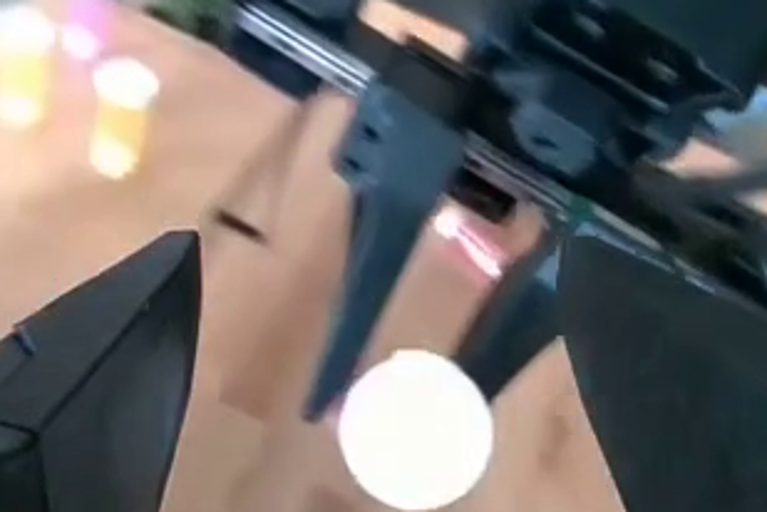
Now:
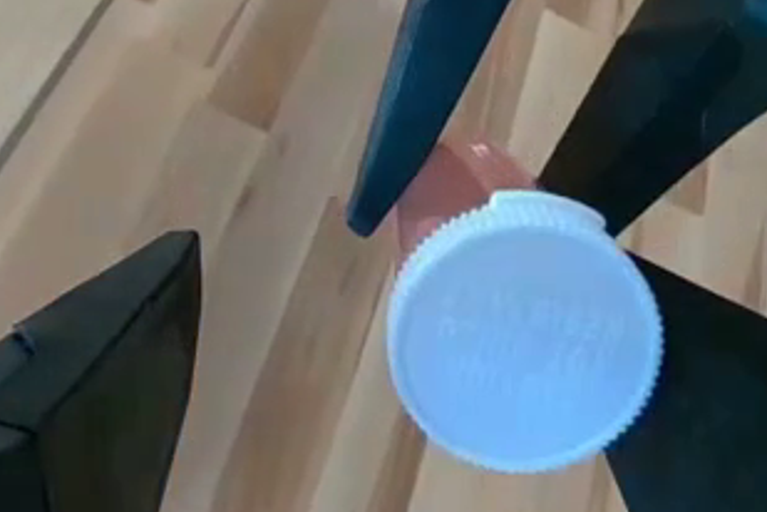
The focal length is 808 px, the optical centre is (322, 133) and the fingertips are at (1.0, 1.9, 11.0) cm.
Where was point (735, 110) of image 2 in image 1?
[532, 337]
